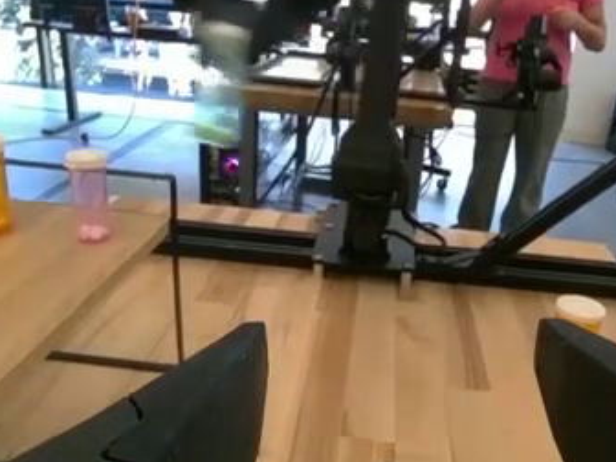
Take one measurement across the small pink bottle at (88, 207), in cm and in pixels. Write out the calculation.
Real span ≈ 6.5 cm
Opposite edges: (85, 148), (91, 242)
Span in the image = sqrt((91 - 85)^2 + (242 - 148)^2) = 94 px
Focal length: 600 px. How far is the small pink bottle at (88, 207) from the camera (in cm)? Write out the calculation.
Depth = focal length * real span / span in the image = 600 * 6.5 / 94 = 41.5 cm
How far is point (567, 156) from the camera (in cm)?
488.6
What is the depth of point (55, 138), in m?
3.797
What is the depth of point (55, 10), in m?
4.002
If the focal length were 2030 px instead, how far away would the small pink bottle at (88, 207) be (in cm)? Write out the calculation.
Depth = focal length * real span / span in the image = 2030 * 6.5 / 94 = 140.4 cm
